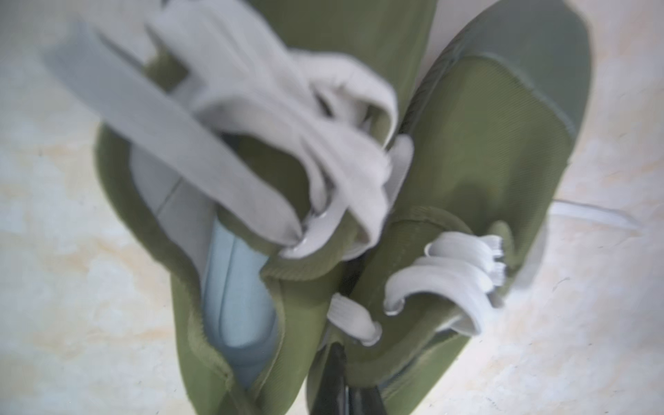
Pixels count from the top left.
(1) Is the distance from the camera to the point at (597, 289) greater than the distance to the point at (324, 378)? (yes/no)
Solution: Yes
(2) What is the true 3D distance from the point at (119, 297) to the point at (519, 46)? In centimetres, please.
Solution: 24.2
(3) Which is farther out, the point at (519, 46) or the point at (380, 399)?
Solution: point at (519, 46)
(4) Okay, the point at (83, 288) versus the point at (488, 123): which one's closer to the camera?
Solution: point at (488, 123)
